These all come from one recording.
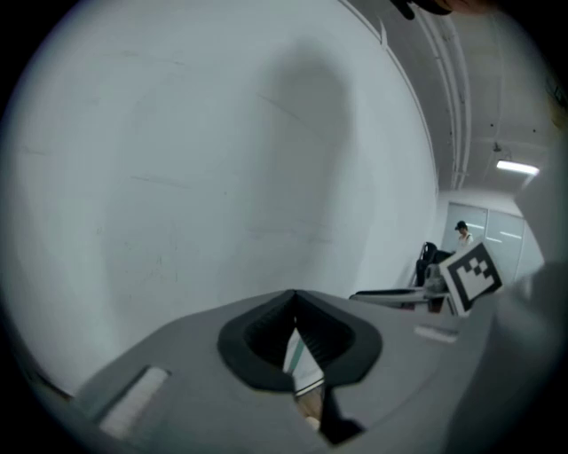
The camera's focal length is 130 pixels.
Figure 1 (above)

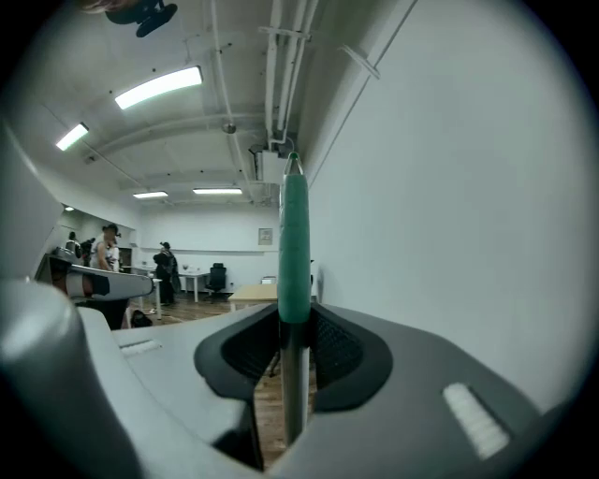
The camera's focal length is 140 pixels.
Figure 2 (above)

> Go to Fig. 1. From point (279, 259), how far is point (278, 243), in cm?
Estimated: 3.1 centimeters.
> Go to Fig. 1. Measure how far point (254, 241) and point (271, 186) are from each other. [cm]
Looks like 9.1 centimeters.
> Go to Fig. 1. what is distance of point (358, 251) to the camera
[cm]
Estimated at 36.8 centimeters.
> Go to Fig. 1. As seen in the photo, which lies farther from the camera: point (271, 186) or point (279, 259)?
Point (279, 259), I'd say.
